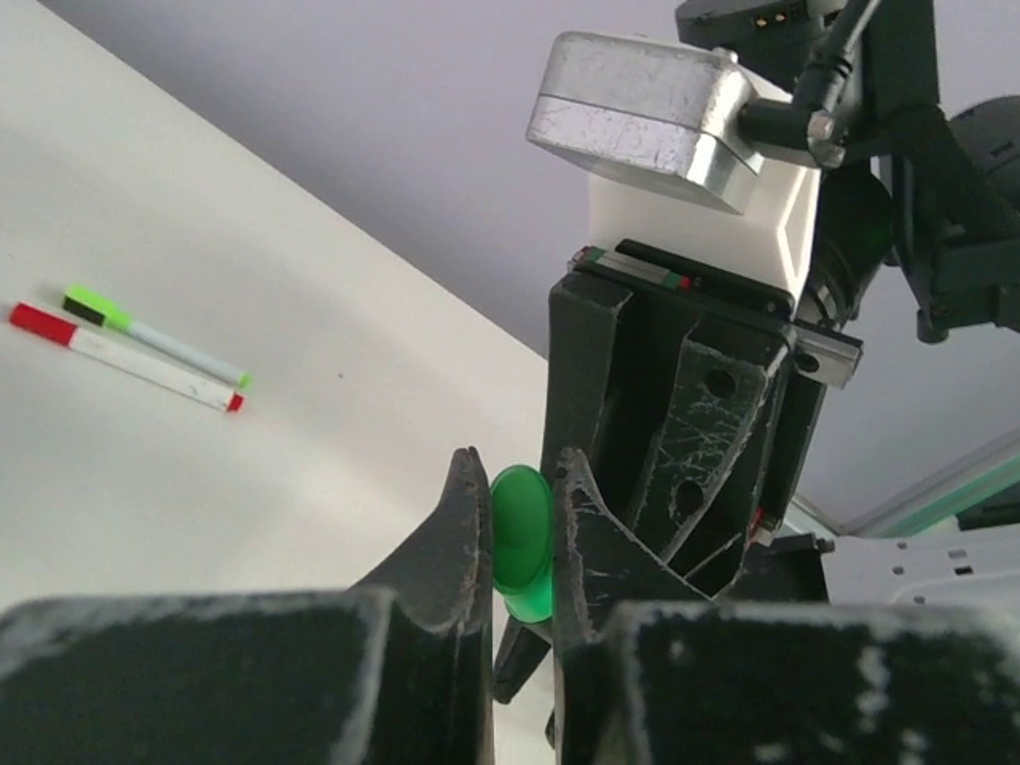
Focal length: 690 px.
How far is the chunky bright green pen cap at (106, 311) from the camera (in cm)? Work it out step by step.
True size ≈ 3.6 cm
Edge pixels: (72, 285), (126, 327)
Apparent size = sqrt((126 - 72)^2 + (327 - 285)^2) = 68 px
Depth = focal length * true size / apparent size = 690 * 3.6 / 68 = 36.5 cm
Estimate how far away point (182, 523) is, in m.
0.341
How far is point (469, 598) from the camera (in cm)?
7.5
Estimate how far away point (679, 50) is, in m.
0.151
